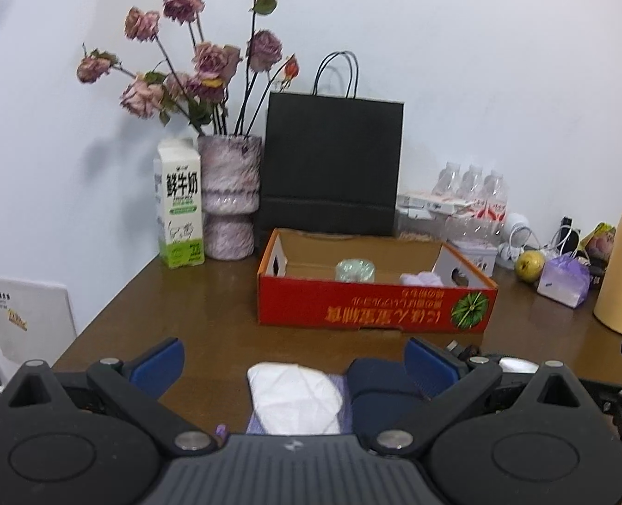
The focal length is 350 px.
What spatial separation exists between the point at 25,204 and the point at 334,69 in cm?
87.7

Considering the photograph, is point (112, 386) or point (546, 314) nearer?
point (112, 386)

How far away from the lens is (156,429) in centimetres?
6.0

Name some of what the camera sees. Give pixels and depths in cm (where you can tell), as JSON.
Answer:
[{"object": "red cardboard box", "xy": [371, 310], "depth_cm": 43.1}, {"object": "white tissue pack", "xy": [294, 393], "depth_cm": 29.4}, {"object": "black paper bag", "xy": [334, 160], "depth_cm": 61.5}, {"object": "dark blue pouch", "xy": [378, 393], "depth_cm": 27.6}, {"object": "milk carton", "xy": [180, 206], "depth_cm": 57.5}, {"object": "clear tape roll", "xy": [355, 270]}]

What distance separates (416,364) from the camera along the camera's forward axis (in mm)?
127

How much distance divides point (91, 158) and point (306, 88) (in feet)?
1.75

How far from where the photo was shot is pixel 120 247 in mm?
756

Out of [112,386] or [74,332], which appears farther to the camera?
[74,332]

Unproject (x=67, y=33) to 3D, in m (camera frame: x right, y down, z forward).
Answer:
(-0.608, -0.562, 0.573)

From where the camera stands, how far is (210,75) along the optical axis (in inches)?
18.34

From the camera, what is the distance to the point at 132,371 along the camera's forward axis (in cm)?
9.5

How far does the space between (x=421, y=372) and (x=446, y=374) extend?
1.9cm

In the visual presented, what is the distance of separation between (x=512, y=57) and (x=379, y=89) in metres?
0.38

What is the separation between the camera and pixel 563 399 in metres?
0.07

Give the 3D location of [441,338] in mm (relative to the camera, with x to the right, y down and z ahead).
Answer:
(177, 115, 431)

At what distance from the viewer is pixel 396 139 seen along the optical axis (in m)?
0.60

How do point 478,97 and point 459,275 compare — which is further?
point 478,97

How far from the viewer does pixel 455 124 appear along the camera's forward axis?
0.70m
